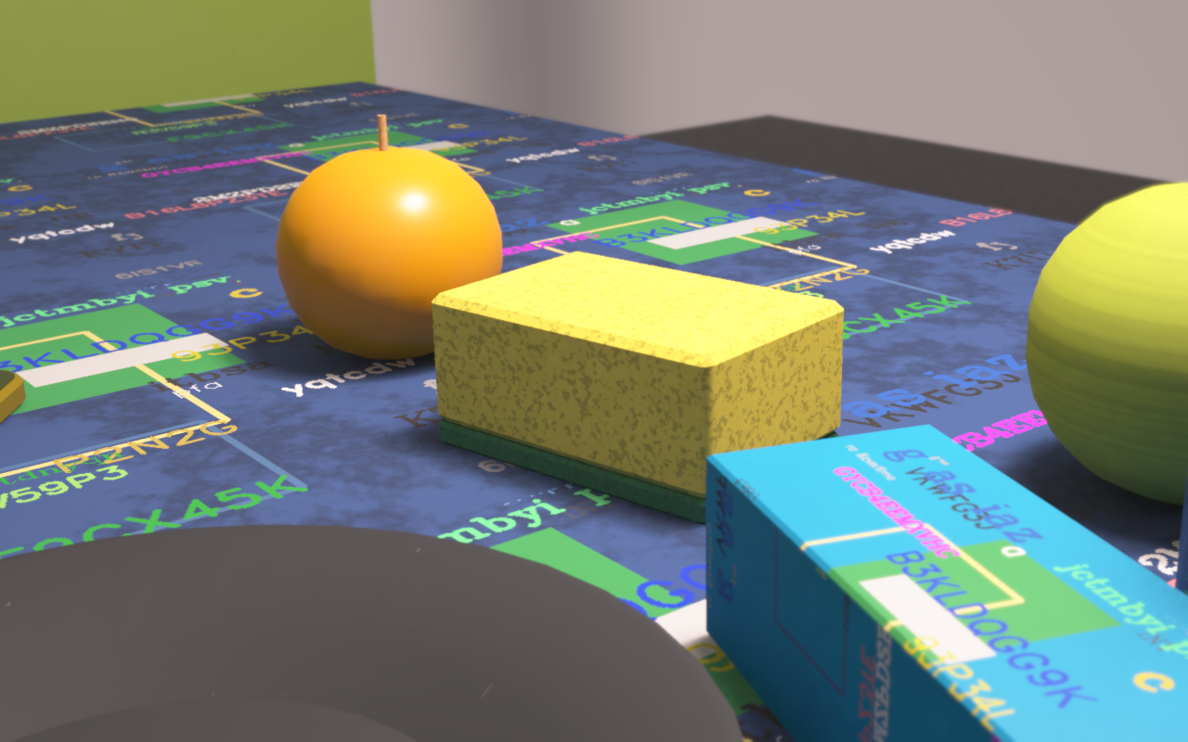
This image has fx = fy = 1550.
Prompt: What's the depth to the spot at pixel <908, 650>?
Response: I'd say 21.6 centimetres.

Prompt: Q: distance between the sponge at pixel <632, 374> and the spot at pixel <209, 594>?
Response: Approximately 10.7 centimetres.

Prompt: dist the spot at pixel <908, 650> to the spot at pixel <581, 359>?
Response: Estimated: 15.3 centimetres.

